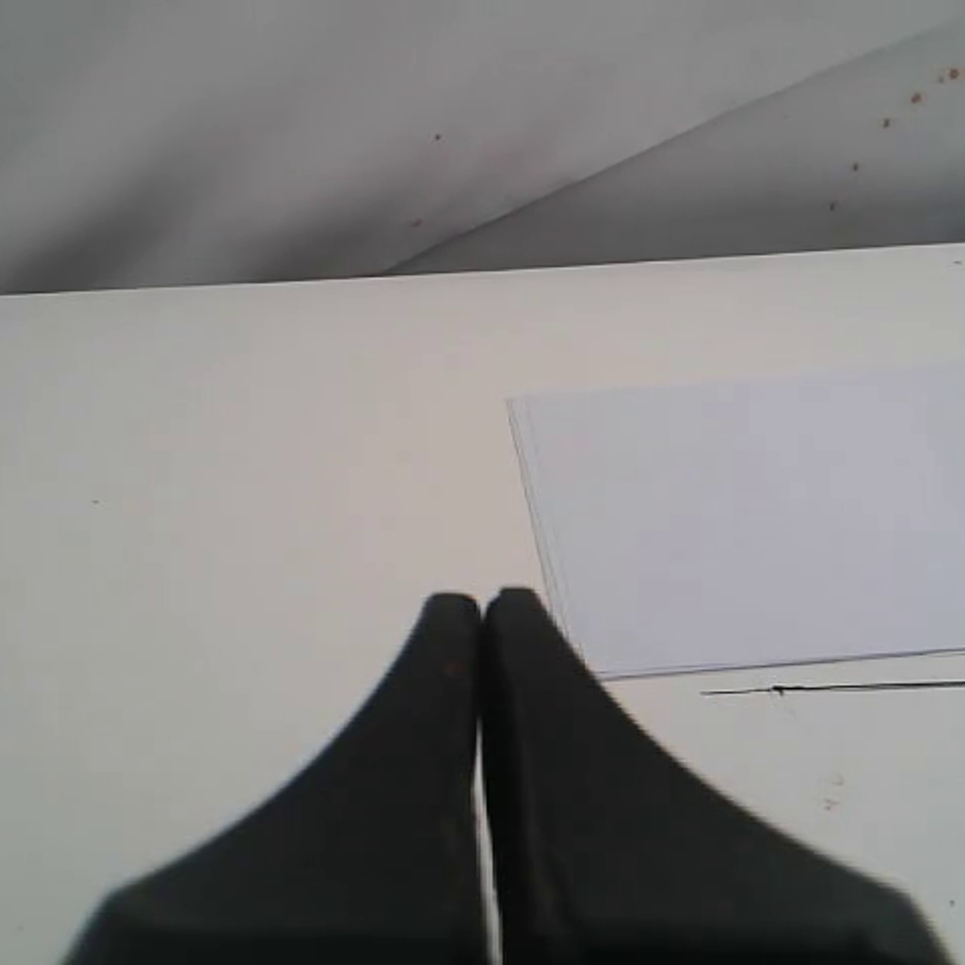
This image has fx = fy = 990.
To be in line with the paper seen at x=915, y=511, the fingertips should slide 0.20 m to the right.
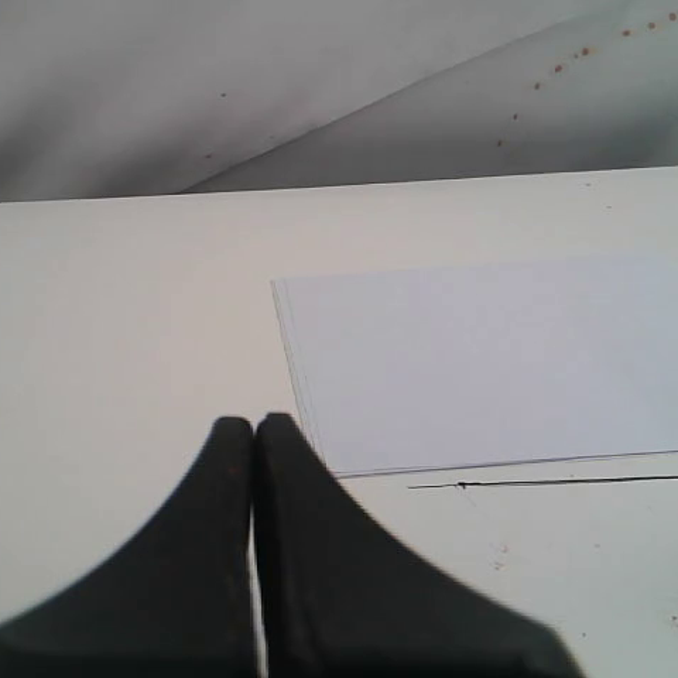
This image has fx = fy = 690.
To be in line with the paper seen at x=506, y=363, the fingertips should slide 0.16 m to the right.
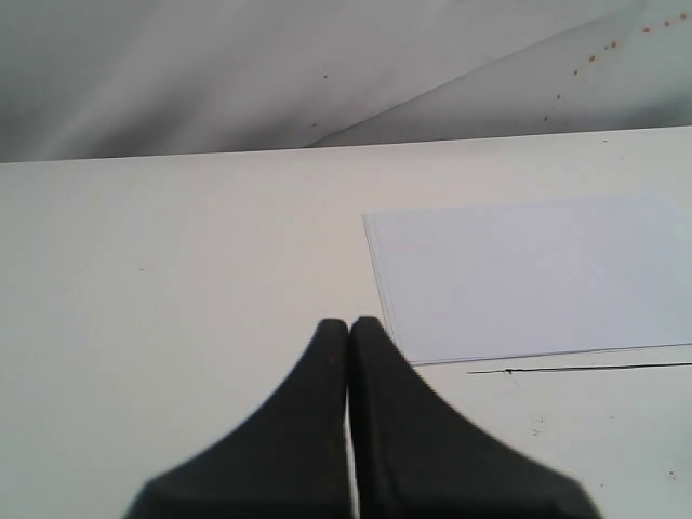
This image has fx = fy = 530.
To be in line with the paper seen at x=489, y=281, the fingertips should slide 0.12 m to the right.
